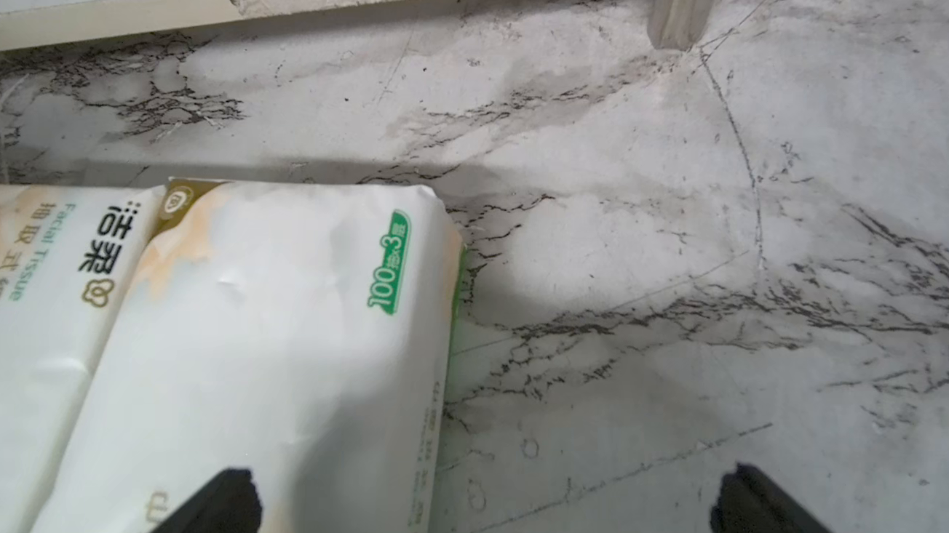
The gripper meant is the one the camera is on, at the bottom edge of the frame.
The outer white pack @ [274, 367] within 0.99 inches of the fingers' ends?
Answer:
Nope.
